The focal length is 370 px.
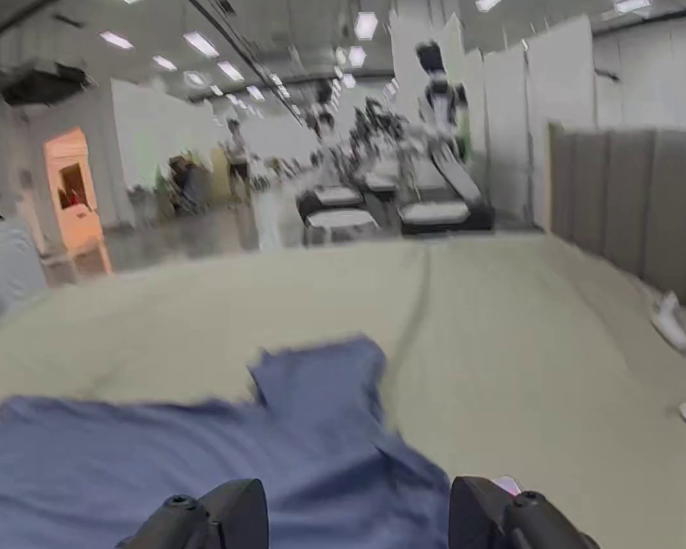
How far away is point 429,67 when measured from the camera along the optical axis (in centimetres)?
242.4

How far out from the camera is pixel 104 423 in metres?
0.376

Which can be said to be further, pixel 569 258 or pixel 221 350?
pixel 569 258

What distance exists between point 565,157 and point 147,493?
1.251 meters

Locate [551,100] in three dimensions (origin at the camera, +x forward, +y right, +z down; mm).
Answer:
(2563, 1702, -1516)

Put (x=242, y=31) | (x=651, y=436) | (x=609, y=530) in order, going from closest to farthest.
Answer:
(x=609, y=530)
(x=651, y=436)
(x=242, y=31)

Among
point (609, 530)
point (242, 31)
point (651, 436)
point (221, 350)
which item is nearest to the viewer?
point (609, 530)

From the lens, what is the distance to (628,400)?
32.6 centimetres

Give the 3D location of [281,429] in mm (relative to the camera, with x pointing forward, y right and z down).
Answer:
(346, -64, 156)

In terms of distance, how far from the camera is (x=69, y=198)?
6626 mm

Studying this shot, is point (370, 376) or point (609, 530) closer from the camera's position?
point (609, 530)

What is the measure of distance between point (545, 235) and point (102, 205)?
8.001m

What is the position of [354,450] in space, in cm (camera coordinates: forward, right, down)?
(30.1, 1.0, 15.6)

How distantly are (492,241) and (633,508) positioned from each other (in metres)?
0.934

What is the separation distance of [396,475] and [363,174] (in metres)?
5.299

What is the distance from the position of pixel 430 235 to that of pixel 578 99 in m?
1.581

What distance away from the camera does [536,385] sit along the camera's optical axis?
38.8 centimetres

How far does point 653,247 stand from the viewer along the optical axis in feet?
2.034

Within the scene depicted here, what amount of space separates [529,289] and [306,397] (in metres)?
0.516

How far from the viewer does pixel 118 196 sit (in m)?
6.576

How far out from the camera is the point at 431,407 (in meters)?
0.378

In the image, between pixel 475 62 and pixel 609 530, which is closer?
pixel 609 530

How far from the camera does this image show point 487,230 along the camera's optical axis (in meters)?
2.582
